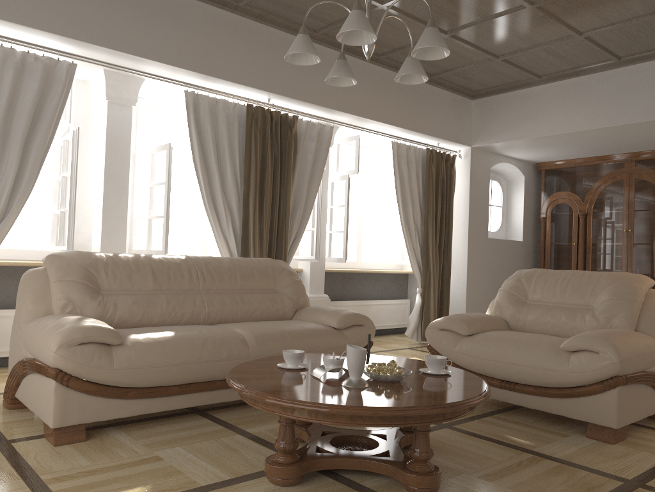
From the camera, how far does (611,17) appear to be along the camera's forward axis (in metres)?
4.49

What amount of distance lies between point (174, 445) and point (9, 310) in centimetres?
232

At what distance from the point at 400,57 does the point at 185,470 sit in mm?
4404

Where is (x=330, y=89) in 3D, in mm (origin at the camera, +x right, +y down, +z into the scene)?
(27, -1449, 5257)

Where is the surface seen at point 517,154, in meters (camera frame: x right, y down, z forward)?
(2.37, -1.14, 7.07)

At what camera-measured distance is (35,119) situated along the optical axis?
3826 millimetres

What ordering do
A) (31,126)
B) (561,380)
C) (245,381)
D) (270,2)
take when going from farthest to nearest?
(270,2), (31,126), (561,380), (245,381)

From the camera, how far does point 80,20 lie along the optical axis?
3801mm

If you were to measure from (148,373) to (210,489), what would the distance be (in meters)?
0.85

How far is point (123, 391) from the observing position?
2.80 m

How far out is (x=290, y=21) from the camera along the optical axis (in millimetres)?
4782

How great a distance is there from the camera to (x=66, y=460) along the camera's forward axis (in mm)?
2440

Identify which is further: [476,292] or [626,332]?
[476,292]

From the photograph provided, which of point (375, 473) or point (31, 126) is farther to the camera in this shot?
point (31, 126)

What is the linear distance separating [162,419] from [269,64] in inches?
120

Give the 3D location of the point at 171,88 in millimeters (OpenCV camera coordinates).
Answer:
(-1322, -1333, 4815)

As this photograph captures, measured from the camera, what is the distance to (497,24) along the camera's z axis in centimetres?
469

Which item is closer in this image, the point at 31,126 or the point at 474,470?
the point at 474,470

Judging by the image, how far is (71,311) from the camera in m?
3.15

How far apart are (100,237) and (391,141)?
138 inches

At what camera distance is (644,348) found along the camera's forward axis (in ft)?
10.3

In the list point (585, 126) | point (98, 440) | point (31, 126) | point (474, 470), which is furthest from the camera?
point (585, 126)

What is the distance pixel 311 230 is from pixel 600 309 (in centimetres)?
299
